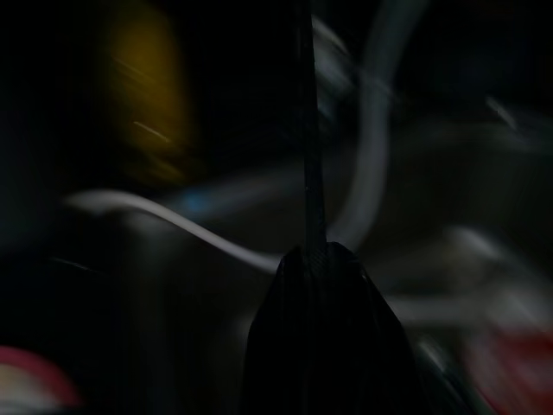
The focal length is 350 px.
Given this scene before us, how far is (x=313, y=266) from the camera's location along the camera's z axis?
9.4 centimetres

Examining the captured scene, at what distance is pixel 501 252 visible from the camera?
493mm

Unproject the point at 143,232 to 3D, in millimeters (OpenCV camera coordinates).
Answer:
(-126, 23, 326)

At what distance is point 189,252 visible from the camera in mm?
363

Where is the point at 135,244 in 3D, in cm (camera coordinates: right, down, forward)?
(-13.2, 3.4, 32.1)

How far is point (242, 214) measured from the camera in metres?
0.397

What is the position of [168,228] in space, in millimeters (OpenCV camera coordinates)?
(-108, 21, 344)

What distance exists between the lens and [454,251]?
1.644ft

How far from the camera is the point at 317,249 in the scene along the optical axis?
11.0cm

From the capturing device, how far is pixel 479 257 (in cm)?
50.2

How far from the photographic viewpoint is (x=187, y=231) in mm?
372

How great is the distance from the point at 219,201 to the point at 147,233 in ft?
0.301

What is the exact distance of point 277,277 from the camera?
0.093 metres
